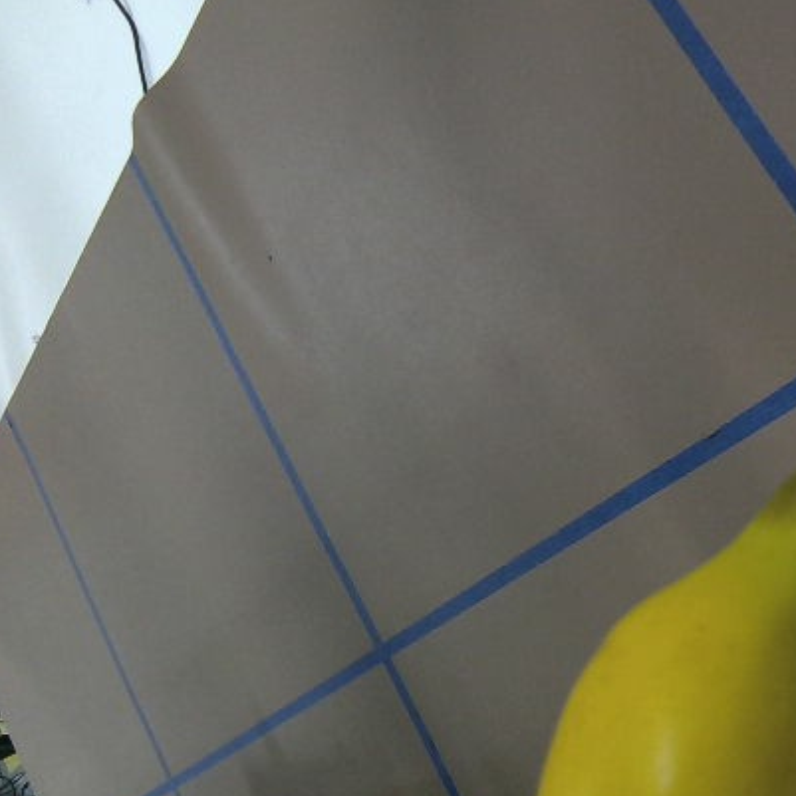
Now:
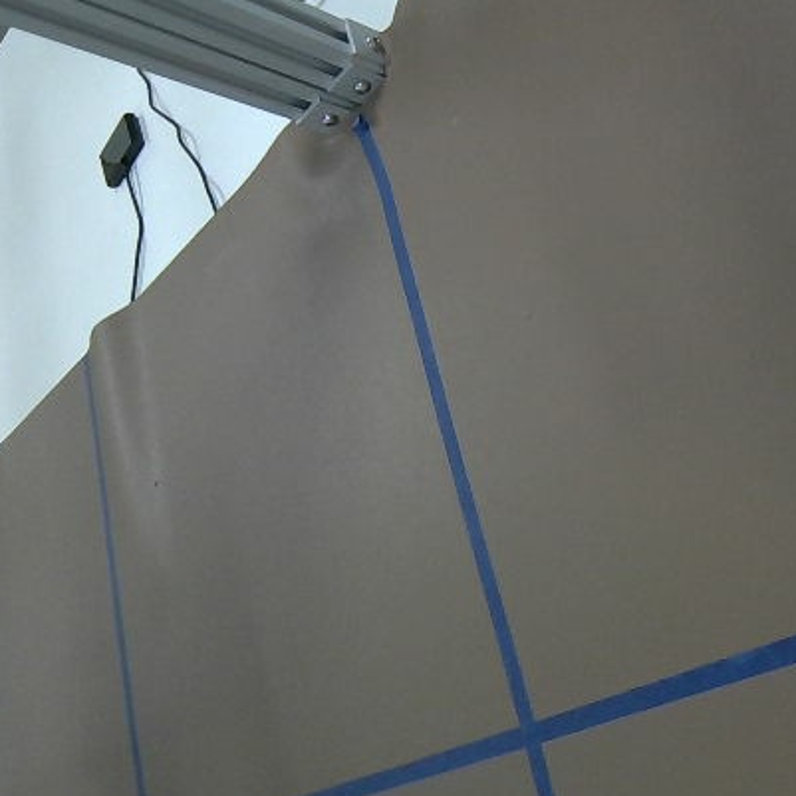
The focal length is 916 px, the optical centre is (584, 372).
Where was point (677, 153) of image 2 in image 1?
out of view
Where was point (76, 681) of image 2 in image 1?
[234, 513]
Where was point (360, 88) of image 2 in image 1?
out of view
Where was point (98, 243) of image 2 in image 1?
[86, 69]
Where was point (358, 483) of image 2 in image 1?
[551, 134]
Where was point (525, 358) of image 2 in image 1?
out of view
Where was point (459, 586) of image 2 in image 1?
[737, 195]
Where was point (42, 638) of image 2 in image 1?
[178, 484]
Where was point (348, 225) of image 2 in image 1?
out of view
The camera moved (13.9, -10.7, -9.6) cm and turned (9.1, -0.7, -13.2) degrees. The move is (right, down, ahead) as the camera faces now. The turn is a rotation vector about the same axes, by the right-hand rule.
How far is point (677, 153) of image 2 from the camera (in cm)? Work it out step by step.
In image 1: out of view, so can't triangulate
Estimated depth ≈ 40.7 cm
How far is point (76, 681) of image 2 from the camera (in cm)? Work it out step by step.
In image 1: (234, 513)
Lens distortion: small
With the camera's turn undone = (234, 513) rotated by (-9.1, 0.7, 13.2) degrees = (196, 578)
Shift in x = 196 - 76 = 120 px
Pixels from centre = 196 - 584 = -388 px
Depth = (focal length * move right - pixels from centre * move ahead) / shift = (916 * 13.9 - (-388) * (-9.6)) / 120 = (12732.4 - 3724.8) / 120 = 9007.6 / 120 = 75.1 cm
